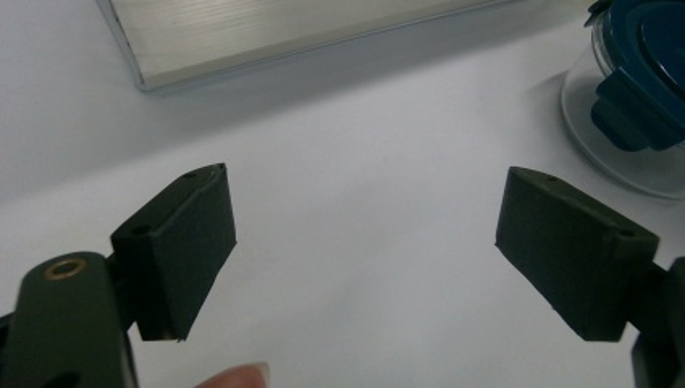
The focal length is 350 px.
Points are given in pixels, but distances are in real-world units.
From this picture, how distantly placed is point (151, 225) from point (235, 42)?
0.193 m

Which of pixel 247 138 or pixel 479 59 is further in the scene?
pixel 479 59

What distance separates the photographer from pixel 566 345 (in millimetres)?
187

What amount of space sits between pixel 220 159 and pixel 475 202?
0.519ft

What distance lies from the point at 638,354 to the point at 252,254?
6.11 inches

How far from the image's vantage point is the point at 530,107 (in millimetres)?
269

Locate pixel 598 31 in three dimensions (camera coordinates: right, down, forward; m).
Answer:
(0.161, -0.102, 0.219)

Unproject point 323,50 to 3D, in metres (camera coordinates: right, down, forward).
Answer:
(-0.014, -0.106, 0.260)

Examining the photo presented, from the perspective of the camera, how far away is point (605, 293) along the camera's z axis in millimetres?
74

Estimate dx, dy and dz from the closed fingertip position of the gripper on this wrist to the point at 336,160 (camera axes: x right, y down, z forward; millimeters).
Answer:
(-8, -16, 110)

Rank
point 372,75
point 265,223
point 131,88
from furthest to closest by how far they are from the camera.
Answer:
1. point 372,75
2. point 131,88
3. point 265,223

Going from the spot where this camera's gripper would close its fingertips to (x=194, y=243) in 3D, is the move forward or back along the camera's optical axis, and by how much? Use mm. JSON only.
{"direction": "back", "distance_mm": 25}

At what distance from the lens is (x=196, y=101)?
221mm

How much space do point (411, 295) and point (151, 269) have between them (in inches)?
5.61

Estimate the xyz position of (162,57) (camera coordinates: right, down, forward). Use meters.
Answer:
(-0.112, -0.085, 0.216)

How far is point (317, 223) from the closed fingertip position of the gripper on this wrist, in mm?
93

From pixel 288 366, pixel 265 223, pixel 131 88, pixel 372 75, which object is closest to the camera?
pixel 288 366

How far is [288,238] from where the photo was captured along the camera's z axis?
190 mm

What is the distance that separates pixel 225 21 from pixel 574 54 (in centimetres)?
29.5

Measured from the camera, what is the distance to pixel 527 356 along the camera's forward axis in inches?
7.12

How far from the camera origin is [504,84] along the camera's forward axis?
0.906 feet

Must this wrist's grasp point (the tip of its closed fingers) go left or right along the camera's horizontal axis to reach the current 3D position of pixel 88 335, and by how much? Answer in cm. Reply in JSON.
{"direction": "left", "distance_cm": 4.4}

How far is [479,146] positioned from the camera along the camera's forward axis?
24.3cm

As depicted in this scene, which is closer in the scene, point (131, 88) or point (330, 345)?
point (330, 345)

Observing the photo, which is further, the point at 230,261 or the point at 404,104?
the point at 404,104

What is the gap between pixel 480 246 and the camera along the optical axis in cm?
20.6

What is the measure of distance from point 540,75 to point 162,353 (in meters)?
0.326
